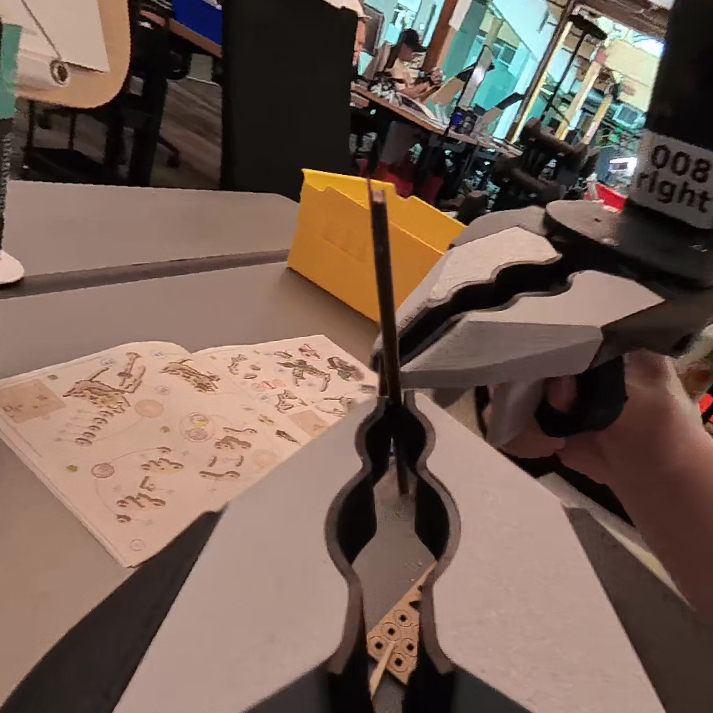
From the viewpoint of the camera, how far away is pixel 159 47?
96.64 inches

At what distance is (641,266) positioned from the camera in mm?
210

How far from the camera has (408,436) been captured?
0.122 meters

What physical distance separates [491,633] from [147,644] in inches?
1.73

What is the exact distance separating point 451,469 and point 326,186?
0.619m

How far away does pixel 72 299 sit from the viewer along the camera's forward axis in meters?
0.442

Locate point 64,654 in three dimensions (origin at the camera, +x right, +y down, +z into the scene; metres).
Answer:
(-0.036, 0.038, 0.070)

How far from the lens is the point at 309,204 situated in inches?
25.37

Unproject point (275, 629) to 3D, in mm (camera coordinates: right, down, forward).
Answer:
(-10, 36, 71)

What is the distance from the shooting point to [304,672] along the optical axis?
0.065 meters

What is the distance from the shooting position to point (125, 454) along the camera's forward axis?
0.307 meters

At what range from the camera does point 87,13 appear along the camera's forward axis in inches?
15.77

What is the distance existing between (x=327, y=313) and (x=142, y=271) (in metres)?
0.177

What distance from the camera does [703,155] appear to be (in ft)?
0.721

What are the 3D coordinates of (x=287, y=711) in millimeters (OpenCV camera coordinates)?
(-8, 41, 62)
